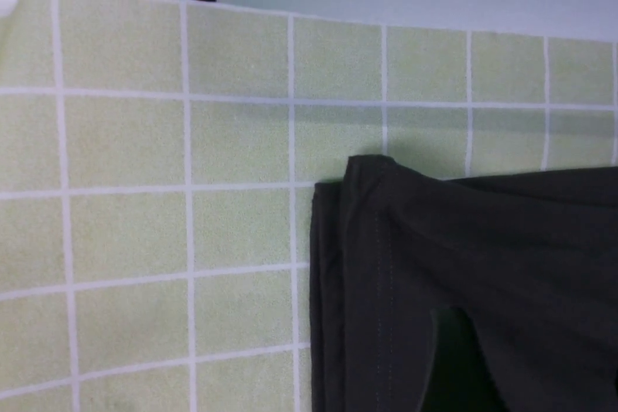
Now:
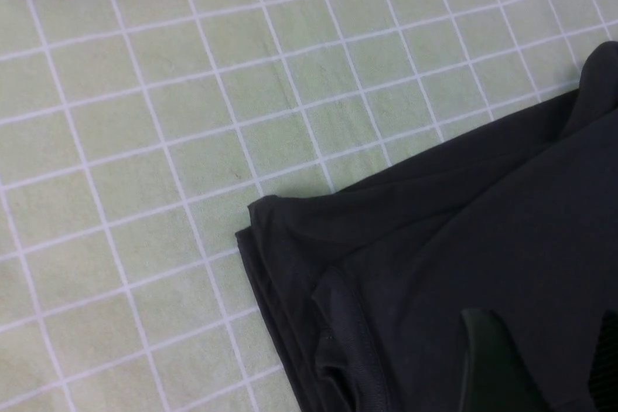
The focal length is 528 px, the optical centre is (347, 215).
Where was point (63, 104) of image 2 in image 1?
[189, 273]
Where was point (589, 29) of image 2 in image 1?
out of view
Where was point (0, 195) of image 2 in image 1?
[75, 390]
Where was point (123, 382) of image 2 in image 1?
out of view
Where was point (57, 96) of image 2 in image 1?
[184, 261]
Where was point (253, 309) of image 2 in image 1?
out of view
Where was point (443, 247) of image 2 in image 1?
out of view
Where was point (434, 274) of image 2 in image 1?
out of view
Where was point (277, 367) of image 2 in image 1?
out of view
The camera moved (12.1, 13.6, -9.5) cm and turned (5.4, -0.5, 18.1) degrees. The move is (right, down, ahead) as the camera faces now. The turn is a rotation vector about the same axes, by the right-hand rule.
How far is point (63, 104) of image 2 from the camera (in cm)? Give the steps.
In image 1: (189, 273)
Lens distortion: small
With the camera's turn undone = (189, 273) rotated by (-5.4, 0.5, -18.1) degrees = (225, 370)
Shift in y = 370 - 104 = 266 px
Pixels from centre = 370 - 215 = 155 px
Depth = (focal length * move down - pixels from centre * move ahead) / shift = (528 * 13.6 - 155 * (-9.5)) / 266 = (7180.8 - (-1472.5)) / 266 = 8653.3 / 266 = 32.5 cm
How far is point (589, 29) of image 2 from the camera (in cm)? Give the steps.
In image 1: out of view, so can't triangulate
Depth ~ 45.5 cm
